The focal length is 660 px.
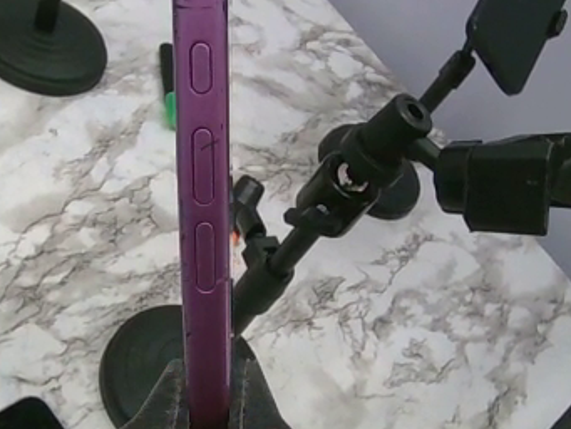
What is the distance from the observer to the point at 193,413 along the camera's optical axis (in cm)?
10.6

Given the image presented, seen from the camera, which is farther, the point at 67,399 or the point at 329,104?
the point at 329,104

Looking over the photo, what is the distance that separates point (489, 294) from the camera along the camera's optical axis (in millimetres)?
653

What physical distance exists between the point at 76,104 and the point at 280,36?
0.969 feet

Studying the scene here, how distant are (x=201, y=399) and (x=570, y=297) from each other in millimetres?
695

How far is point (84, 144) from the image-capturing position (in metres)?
0.518

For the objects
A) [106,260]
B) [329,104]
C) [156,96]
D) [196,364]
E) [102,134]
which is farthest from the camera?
[329,104]

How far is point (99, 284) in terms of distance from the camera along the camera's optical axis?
0.444 metres

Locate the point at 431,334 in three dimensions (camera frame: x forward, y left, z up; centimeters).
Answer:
(57.6, -12.8, -10.6)

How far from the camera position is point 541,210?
0.664 feet

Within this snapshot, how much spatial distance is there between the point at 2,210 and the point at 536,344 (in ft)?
1.636

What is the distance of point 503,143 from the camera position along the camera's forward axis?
0.207m

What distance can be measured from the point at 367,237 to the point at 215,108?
0.527m

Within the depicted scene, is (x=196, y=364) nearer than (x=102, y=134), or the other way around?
(x=196, y=364)

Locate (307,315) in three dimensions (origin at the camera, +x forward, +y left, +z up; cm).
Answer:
(51.9, -1.7, -8.1)

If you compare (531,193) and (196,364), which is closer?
(196,364)

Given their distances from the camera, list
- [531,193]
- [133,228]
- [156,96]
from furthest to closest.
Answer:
[156,96] > [133,228] > [531,193]

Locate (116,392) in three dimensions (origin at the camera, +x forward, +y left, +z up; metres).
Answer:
(0.390, 0.104, -0.110)

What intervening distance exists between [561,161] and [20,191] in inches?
14.54

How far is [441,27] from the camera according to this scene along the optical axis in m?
0.812

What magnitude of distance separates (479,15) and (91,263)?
12.70 inches

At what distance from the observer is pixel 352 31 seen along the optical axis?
0.853m

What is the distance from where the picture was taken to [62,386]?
15.18 inches
